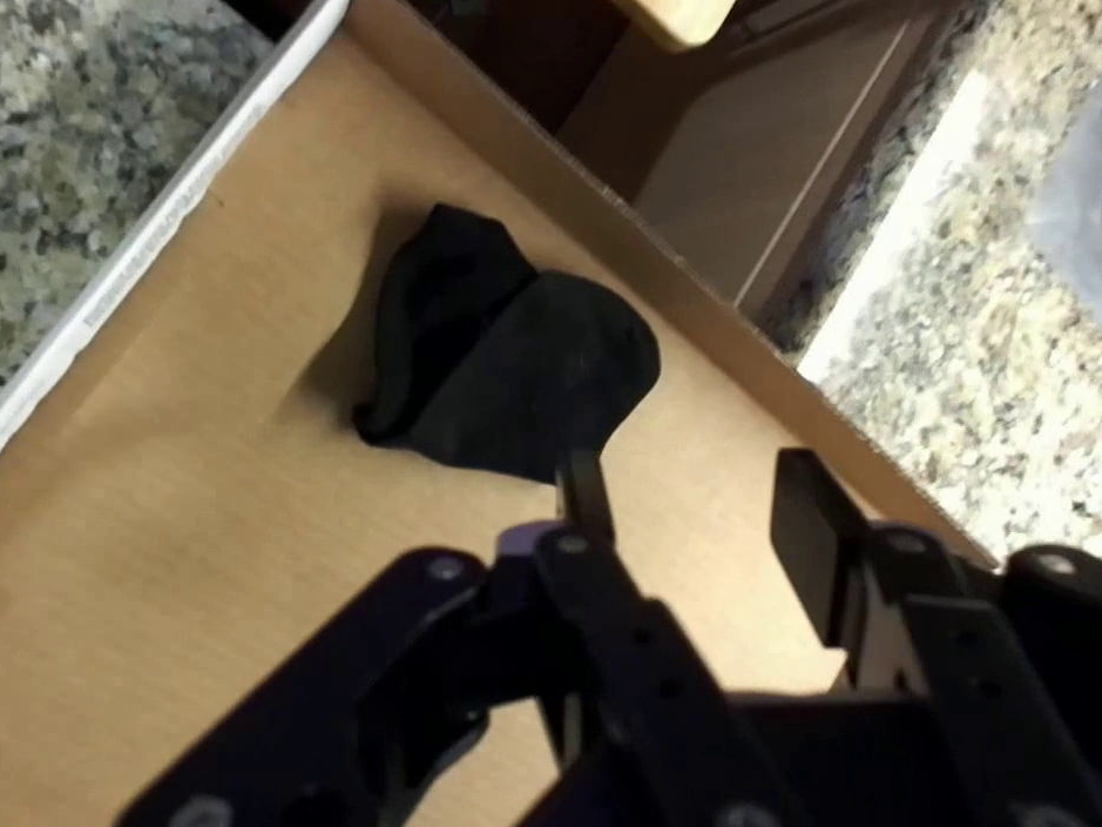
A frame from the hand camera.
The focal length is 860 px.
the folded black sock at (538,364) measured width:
8.2 cm.
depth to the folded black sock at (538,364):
34.0 cm.
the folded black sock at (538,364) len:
12.0 cm.
